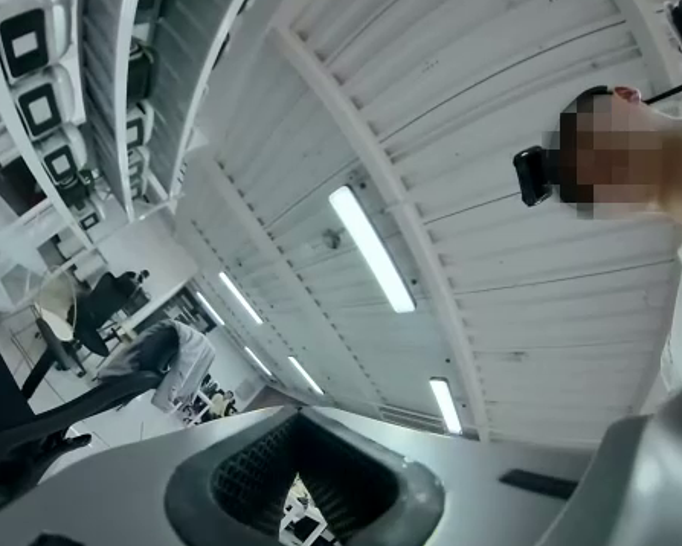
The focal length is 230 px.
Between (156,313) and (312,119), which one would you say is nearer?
(312,119)

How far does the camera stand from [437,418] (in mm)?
3371

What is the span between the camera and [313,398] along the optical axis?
16.594 ft

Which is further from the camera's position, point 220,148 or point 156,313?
point 156,313

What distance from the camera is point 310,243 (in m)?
2.33

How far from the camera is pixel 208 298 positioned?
4475 millimetres

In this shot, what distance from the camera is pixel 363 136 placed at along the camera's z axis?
1.61 metres

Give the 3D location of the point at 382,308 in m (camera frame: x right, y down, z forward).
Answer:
(0.507, 0.431, 2.814)

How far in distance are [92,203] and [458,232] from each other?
2.84 metres

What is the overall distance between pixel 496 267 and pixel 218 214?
12.408 ft

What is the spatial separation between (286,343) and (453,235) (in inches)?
168.70

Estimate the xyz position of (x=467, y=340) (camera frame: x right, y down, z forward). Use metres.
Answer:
(1.362, 0.687, 2.314)

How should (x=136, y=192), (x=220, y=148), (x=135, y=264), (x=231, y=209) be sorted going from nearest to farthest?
(x=136, y=192), (x=220, y=148), (x=231, y=209), (x=135, y=264)

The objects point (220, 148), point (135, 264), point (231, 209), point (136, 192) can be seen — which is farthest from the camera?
point (135, 264)

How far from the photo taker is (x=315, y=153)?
2.06 metres

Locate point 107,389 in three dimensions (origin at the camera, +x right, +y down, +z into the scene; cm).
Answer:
(-40.6, 20.5, 24.7)

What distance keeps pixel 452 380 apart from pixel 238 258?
153.53 inches

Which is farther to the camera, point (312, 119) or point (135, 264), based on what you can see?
point (135, 264)

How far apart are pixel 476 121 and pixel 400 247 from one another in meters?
1.21

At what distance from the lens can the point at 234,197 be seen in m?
2.89

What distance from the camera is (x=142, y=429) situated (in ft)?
5.75

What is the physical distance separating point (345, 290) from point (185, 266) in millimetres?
3698

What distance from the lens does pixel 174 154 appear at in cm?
131.7
